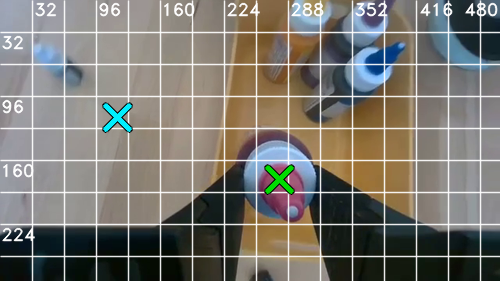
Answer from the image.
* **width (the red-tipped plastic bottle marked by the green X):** 26 mm.
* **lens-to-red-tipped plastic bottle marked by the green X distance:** 86 mm.
